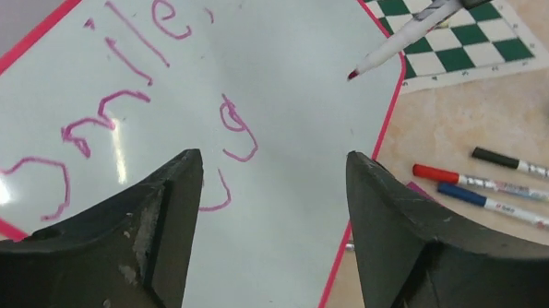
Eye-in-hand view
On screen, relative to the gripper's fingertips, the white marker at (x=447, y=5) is higher.
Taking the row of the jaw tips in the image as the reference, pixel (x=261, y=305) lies below it.
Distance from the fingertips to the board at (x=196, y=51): 15.9 cm.
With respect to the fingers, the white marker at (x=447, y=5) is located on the right.
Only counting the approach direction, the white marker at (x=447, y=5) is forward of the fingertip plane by 6.7 cm.
